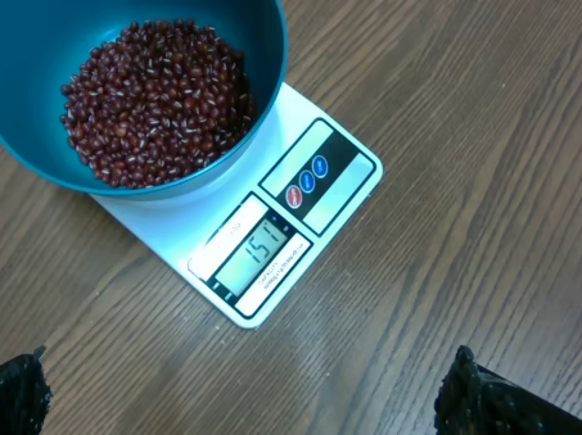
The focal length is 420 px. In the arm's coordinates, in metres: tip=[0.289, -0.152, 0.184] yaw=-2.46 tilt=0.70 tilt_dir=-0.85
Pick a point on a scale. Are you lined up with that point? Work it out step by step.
Scale: at (282, 238)
Going straight down, the gripper lands at: (256, 351)
Error right in the image: about 0.016 m
Error up in the image: about 0.075 m
Image right, in the arm's axes = (cos(yaw), sin(yaw)) = (cos(-2.46), sin(-2.46)) = (-0.777, -0.630)
Image up, in the arm's axes = (-sin(yaw), cos(yaw)) = (0.630, -0.777)
Move = error right * image right + error up * image up = 0.016 * (-0.777, -0.630) + 0.075 * (0.630, -0.777) = (0.035, -0.068) m
New position = tip + move = (0.289, -0.152) + (0.035, -0.068) = (0.324, -0.220) m
Length of the move = sqrt(0.035^2 + (-0.068)^2) = 0.076 m
Lined up (within 0.02 m)? 0.076 >= 0.02, so no
